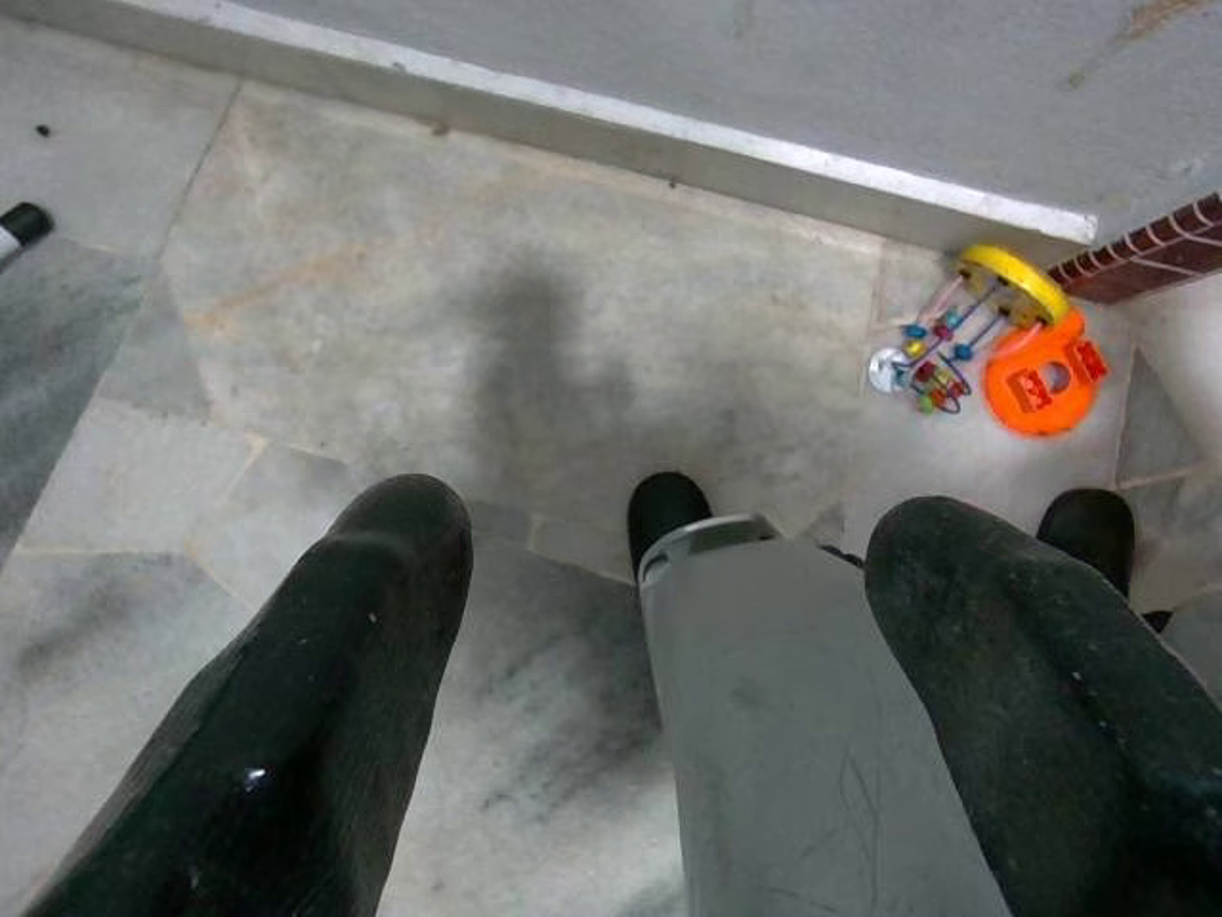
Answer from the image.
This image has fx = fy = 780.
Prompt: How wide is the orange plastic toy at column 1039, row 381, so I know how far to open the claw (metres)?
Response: 0.089 meters or so.

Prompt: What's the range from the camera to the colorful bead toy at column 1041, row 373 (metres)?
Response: It's about 0.604 meters away.

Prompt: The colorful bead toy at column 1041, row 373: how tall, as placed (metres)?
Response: It's 0.094 meters tall.

